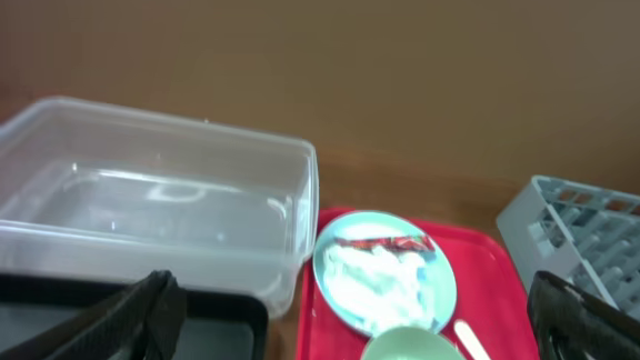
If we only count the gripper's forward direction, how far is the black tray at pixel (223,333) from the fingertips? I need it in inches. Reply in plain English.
It's 6.9 in.
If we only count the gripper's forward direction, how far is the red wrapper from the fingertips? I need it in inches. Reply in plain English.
It's 12.5 in.
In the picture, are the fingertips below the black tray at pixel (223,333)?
No.
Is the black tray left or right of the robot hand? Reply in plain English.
left
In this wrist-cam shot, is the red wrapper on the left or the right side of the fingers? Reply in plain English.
Pretty sure it's right.
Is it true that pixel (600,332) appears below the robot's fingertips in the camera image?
Yes.
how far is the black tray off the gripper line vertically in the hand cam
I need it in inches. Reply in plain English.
9.4 in down in the tool frame.
